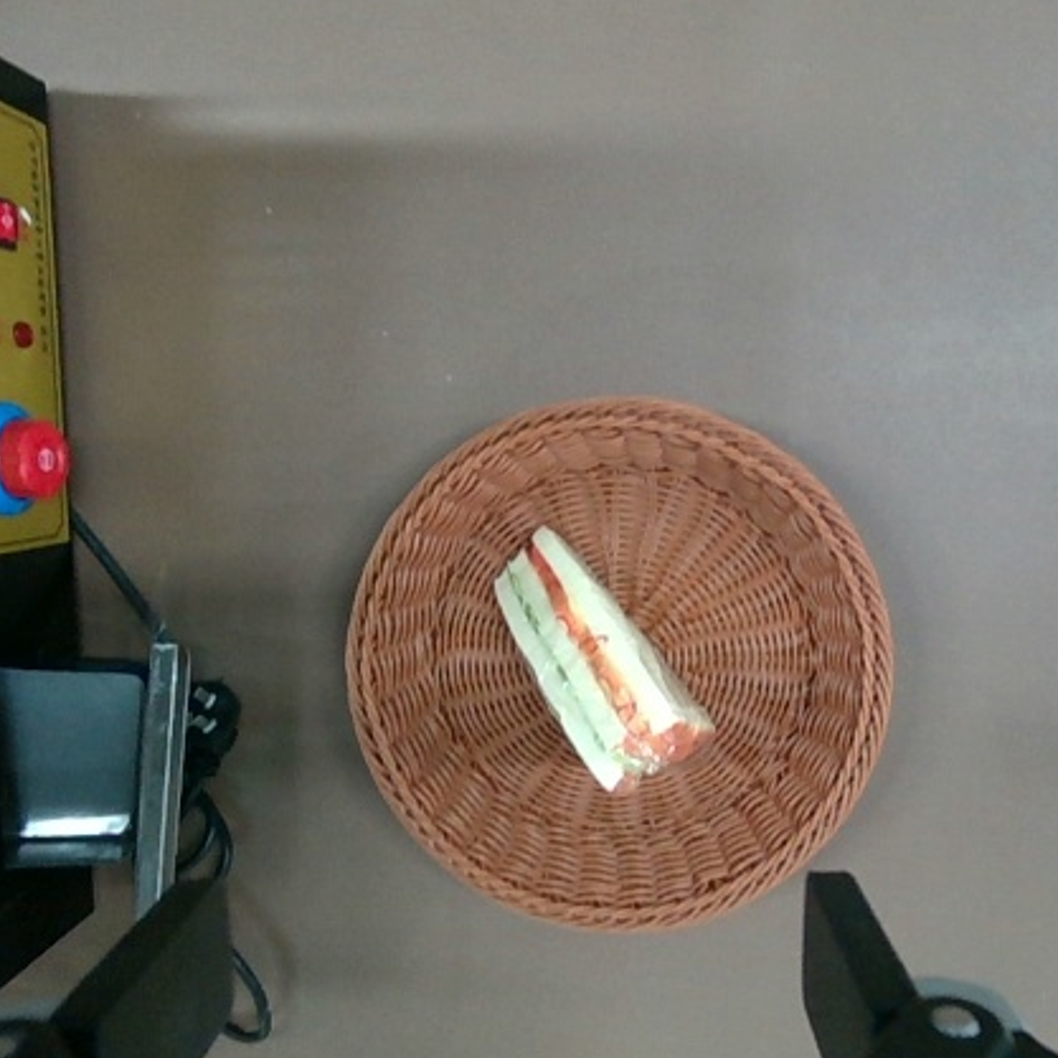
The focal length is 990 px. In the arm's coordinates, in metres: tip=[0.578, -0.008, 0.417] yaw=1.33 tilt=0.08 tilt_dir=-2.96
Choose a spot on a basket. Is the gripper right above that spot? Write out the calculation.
Basket: pixel (442, 772)
Where the gripper would land: (653, 584)
Offset right in the picture ≈ -0.122 m
Offset up in the picture ≈ -0.106 m
Picture right, in the arm's axes = (cos(yaw), sin(yaw)) = (cos(1.33), sin(1.33)) = (0.238, 0.971)
Picture up, in the arm's axes = (-sin(yaw), cos(yaw)) = (-0.971, 0.238)
Move = offset right * picture right + offset up * picture up = -0.122 * (0.238, 0.971) + (-0.106) * (-0.971, 0.238) = (0.074, -0.144) m
Goal = tip + move = (0.578, -0.008) + (0.074, -0.144) = (0.652, -0.152) m
Length of the move = sqrt(0.074^2 + (-0.144)^2) = 0.162 m
Lined up (within 0.02 m)? 0.162 >= 0.02, so no
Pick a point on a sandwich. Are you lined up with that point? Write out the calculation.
Sandwich: pixel (602, 663)
Where the gripper would land: (653, 584)
Offset right in the picture ≈ -0.023 m
Offset up in the picture ≈ -0.028 m
Picture right, in the arm's axes = (cos(yaw), sin(yaw)) = (cos(1.33), sin(1.33)) = (0.238, 0.971)
Picture up, in the arm's axes = (-sin(yaw), cos(yaw)) = (-0.971, 0.238)
Move = offset right * picture right + offset up * picture up = -0.023 * (0.238, 0.971) + (-0.028) * (-0.971, 0.238) = (0.022, -0.029) m
Goal = tip + move = (0.578, -0.008) + (0.022, -0.029) = (0.600, -0.037) m
Length of the move = sqrt(0.022^2 + (-0.029)^2) = 0.036 m
Lined up (within 0.02 m)? 0.036 >= 0.02, so no
